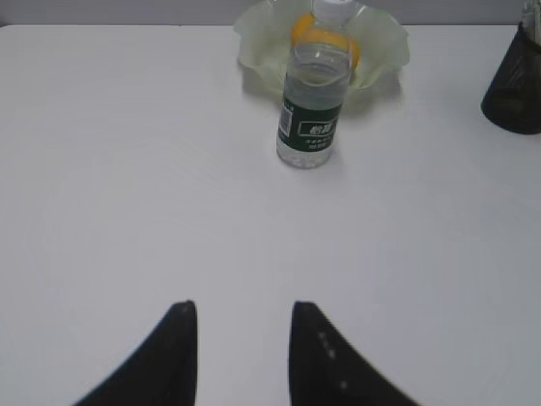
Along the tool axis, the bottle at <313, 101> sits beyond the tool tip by 34 centimeters.
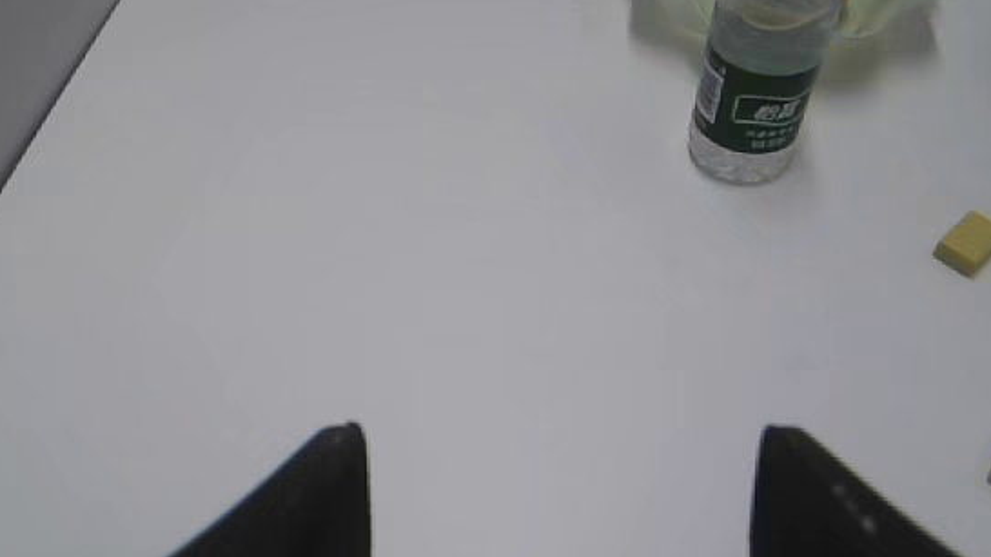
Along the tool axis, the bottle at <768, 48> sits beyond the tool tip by 34 centimeters.
